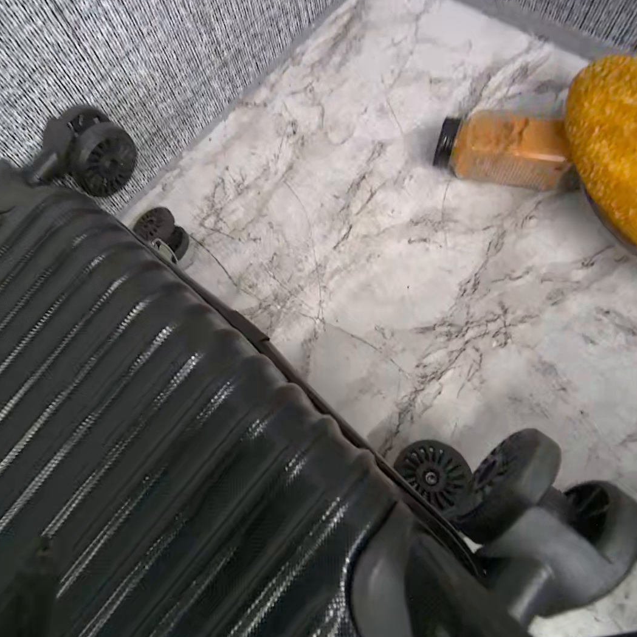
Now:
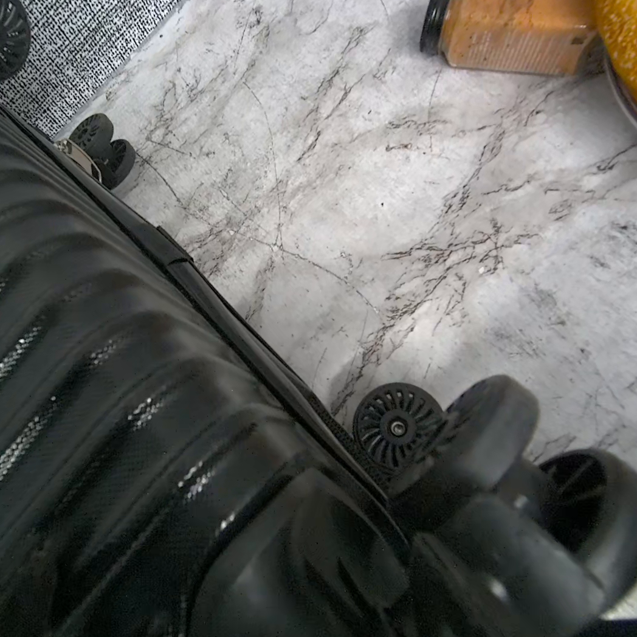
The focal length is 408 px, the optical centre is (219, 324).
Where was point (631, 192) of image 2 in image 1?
[610, 284]
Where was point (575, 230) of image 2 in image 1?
[568, 313]
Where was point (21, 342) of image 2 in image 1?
[201, 414]
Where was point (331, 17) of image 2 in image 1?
[356, 133]
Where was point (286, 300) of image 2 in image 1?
[329, 366]
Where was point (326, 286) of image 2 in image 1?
[364, 354]
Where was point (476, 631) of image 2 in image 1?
on the gripper
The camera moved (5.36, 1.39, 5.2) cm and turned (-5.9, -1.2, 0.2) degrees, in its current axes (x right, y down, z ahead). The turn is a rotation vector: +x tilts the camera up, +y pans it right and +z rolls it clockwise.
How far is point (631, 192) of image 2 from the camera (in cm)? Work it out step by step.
In image 1: (610, 284)
Lens distortion: small, but non-square pixels can throw off triangulation
Estimated depth ≈ 24.9 cm
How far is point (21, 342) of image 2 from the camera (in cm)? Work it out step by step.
In image 1: (201, 414)
Lens distortion: small
With the camera's turn undone = (201, 414) rotated by (5.9, 1.2, -0.2) degrees = (210, 371)
Disparity in x = 210 − 21 = 189 px
Pixels from centre = 210 − 219 = -9 px
Depth = (focal length × move right − pixels from centre × move ahead) / disparity = (408 × 5.36 − (-9) × 5.2) / 189 = (2186.88 − (-46.8)) / 189 = 2233.68 / 189 = 11.8 cm
